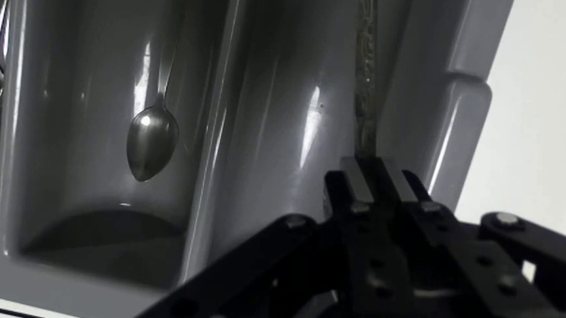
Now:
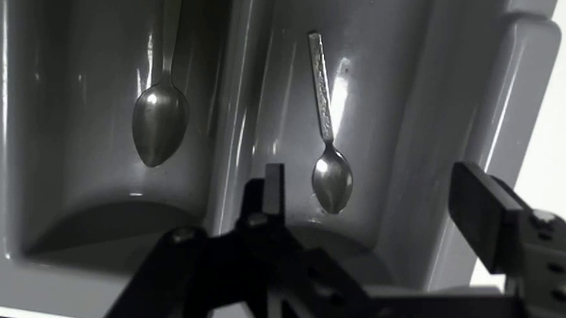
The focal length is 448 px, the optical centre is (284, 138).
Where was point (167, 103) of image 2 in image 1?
[159, 125]
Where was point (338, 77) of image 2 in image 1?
[313, 111]
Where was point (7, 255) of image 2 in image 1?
[5, 252]
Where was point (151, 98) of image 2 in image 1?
[145, 120]
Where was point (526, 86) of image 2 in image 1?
[461, 136]
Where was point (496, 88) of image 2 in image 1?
[435, 136]
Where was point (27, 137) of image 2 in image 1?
[32, 149]
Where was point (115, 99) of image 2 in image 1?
[113, 118]
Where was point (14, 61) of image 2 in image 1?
[25, 84]
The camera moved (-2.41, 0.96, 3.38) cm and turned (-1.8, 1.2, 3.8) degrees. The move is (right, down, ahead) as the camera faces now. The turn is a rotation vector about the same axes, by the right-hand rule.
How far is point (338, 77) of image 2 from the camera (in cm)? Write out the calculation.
In image 1: (313, 111)
Lens distortion: small
With the camera's turn undone = (313, 111) rotated by (1.8, -1.2, -3.8) degrees = (301, 95)
Shift in x = 301 − 338 = -37 px
Pixels from centre = 301 − 284 = 17 px
Depth = (focal length × move right − pixels from centre × move ahead) / shift = (448 × (-2.41) − 17 × 3.38) / (-37) = (-1079.68 − 57.46) / (-37) = -1137.14 / (-37) = 30.7 cm
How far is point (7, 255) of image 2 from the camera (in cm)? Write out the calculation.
In image 1: (5, 252)
Lens distortion: small
With the camera's turn undone = (5, 252) rotated by (1.8, -1.2, -3.8) degrees = (2, 257)
Shift in x = 2 − 7 = -5 px, too small to triangulate
Estimated depth ≈ 25.0 cm
